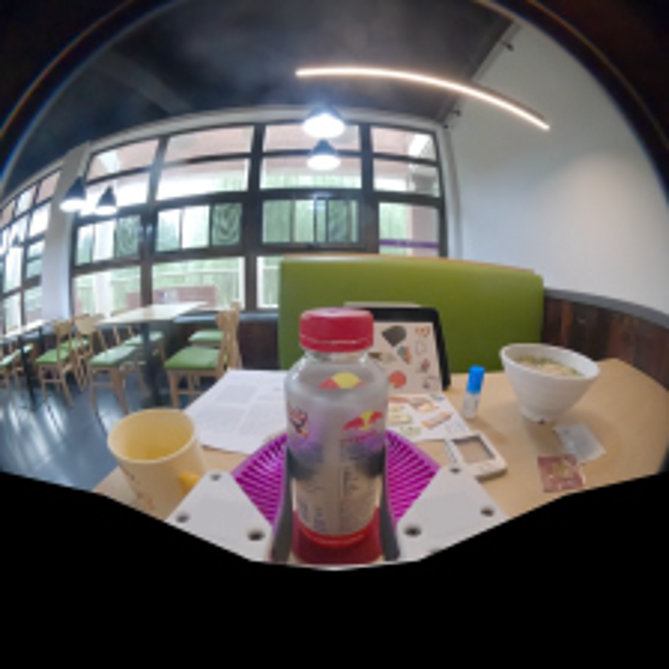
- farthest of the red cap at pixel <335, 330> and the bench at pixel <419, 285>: the bench
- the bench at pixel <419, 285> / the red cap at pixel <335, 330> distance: 104.2 cm
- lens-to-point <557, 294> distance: 92.9 cm
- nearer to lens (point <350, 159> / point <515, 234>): point <515, 234>
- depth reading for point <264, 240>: 275.4 cm
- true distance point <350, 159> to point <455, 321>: 252.0 cm
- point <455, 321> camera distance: 107.7 cm
